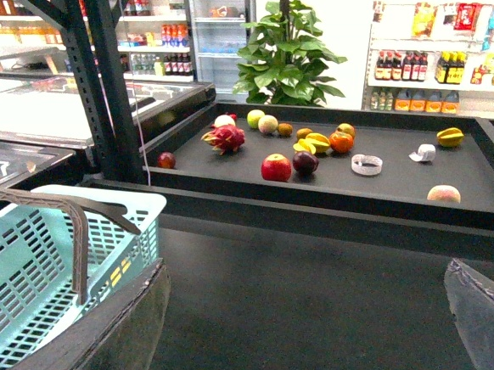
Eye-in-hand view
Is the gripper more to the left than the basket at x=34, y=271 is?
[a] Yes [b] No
b
